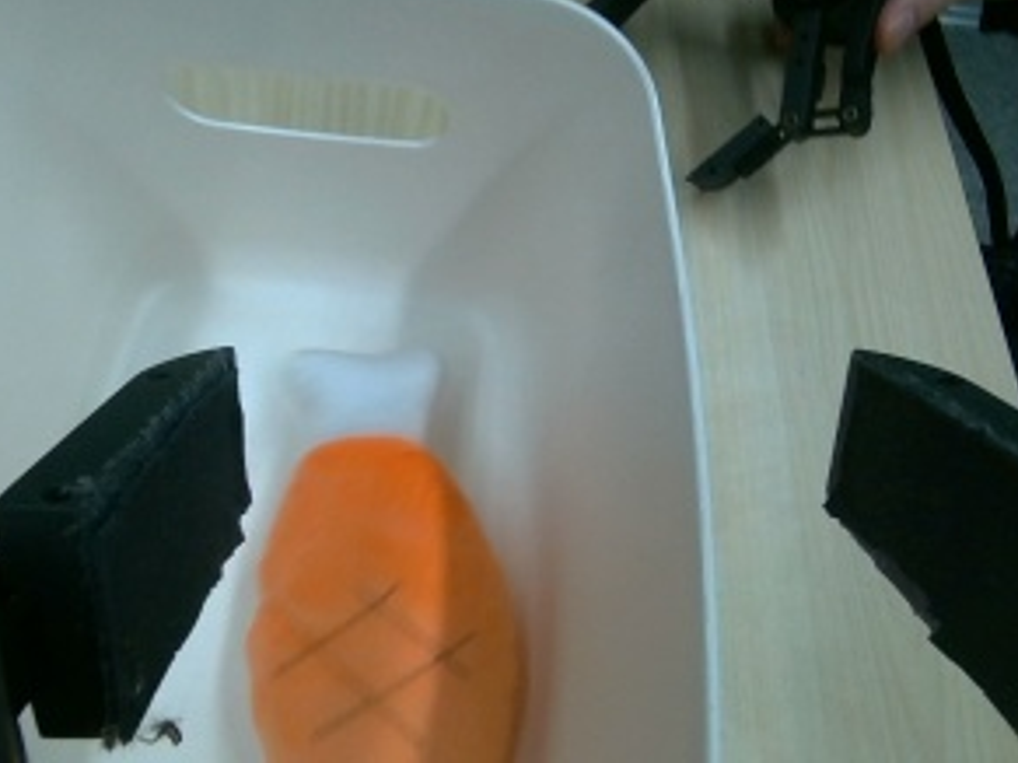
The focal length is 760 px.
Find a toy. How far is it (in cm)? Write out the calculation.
Location: (386, 614)
Edge pixels: (260, 558), (495, 558)
Apparent size = 495 - 260 = 235 px
Physical size ~ 7.0 cm
Depth = focal length * physical size / apparent size = 760 * 7.0 / 235 = 22.6 cm
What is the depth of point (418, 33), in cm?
19.6
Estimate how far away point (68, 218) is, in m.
0.245
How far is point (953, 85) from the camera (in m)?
0.427
